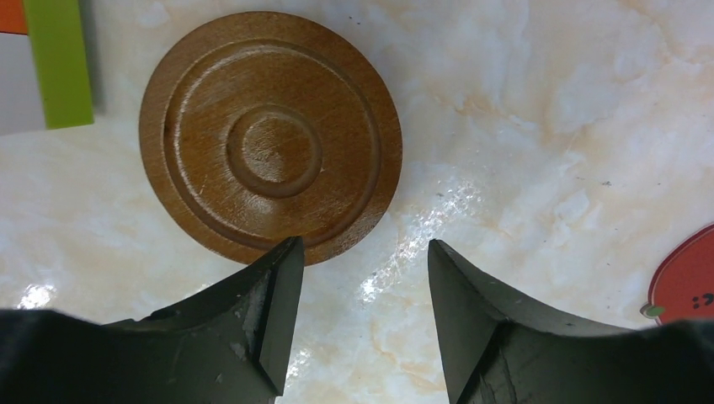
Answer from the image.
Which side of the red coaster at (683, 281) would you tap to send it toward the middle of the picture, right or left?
Right
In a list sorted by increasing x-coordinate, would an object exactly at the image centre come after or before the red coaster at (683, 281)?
Before
